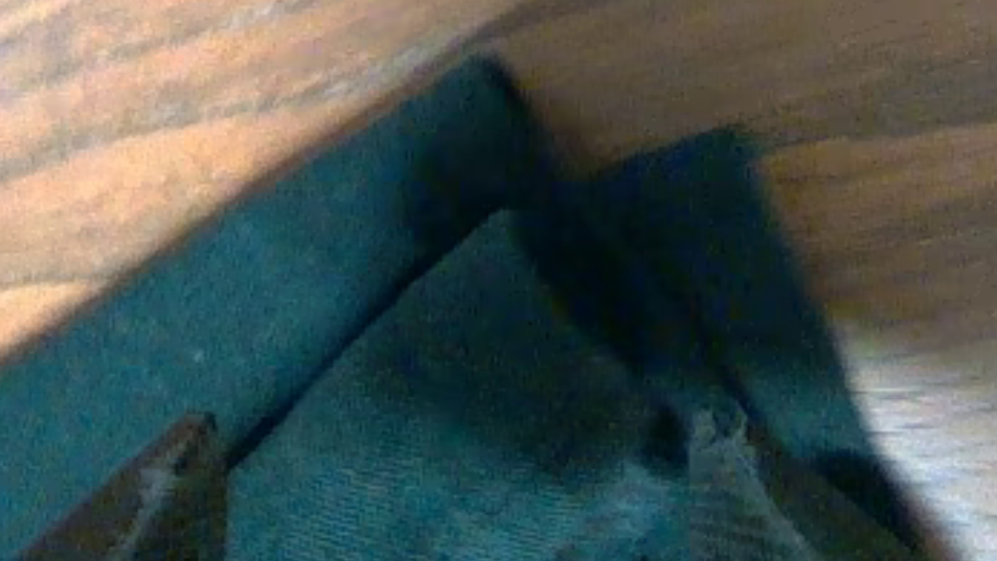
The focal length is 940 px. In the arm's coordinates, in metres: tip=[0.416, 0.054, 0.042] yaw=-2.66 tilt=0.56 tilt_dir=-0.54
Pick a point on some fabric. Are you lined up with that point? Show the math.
Fabric: at (501, 352)
Where the gripper would land: (548, 390)
Gap right in the picture ≈ -0.006 m
Gap up in the picture ≈ 0.005 m
Picture right, in the arm's axes = (cos(yaw), sin(yaw)) = (cos(-2.66), sin(-2.66)) = (-0.886, -0.463)
Picture up, in the arm's axes = (-sin(yaw), cos(yaw)) = (0.463, -0.886)
Move = gap right × picture right + gap up × picture up = -0.006 × (-0.886, -0.463) + 0.005 × (0.463, -0.886) = (0.008, -0.002) m
Target = tip + move = (0.416, 0.054) + (0.008, -0.002) = (0.424, 0.052) m
Length of the move = √(0.008² + (-0.002)²) = 0.008 m
Lined up (within 0.02 m)? 0.008 < 0.02, so yes
